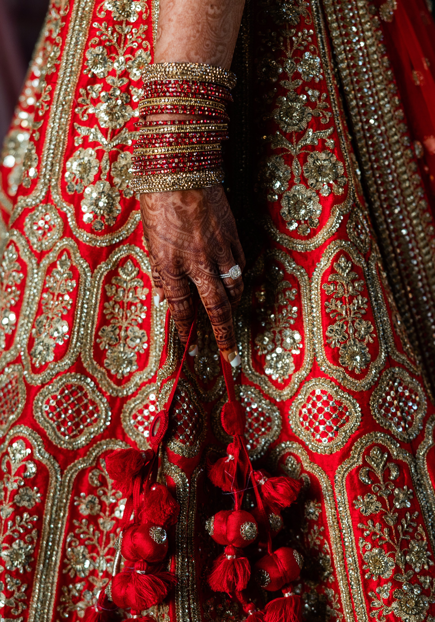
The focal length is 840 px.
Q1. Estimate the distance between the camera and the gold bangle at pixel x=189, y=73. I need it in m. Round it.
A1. 0.61 metres.

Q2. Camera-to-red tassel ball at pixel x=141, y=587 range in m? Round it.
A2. 0.62 metres.

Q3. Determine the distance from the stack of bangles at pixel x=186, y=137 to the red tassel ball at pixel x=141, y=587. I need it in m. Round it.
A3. 0.33 metres.

